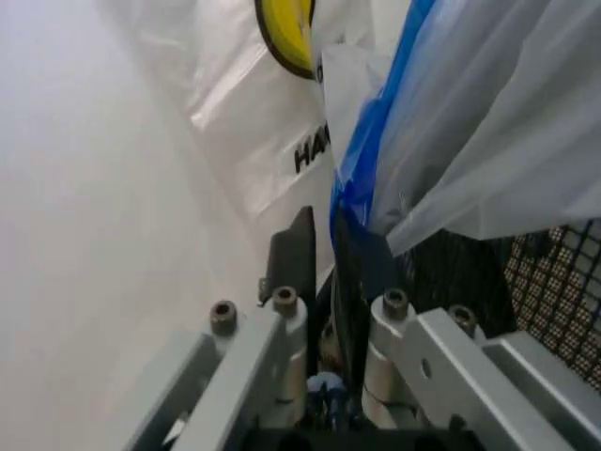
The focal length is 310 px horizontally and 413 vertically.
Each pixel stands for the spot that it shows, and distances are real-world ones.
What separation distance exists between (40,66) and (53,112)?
0.023m

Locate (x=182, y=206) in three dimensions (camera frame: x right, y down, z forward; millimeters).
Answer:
(-115, -17, 299)

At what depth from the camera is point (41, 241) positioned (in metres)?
0.223

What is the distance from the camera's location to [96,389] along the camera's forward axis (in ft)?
0.907

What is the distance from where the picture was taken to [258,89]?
10.07 inches

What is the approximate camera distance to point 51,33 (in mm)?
202

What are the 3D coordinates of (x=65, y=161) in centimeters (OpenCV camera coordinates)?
(-17.4, -3.8, 22.3)

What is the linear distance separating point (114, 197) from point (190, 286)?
105 mm

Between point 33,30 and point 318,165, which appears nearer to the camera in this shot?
point 33,30

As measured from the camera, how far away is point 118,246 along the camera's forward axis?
0.865 ft

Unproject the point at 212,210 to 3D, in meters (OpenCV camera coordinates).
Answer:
(-0.093, -0.014, 0.324)

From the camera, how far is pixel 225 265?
35.5cm

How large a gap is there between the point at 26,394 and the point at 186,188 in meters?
0.175

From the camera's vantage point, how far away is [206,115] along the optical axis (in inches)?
10.37

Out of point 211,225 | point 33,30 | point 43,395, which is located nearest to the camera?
point 33,30

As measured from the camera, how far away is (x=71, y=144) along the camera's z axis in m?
0.223

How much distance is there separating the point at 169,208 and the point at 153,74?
3.54 inches

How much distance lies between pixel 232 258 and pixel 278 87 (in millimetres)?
166

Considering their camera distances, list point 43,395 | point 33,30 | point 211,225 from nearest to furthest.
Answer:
point 33,30 < point 43,395 < point 211,225

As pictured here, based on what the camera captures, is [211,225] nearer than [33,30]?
No

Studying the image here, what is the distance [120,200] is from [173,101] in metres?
0.077

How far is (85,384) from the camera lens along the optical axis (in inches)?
10.60

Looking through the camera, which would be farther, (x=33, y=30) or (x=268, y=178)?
(x=268, y=178)
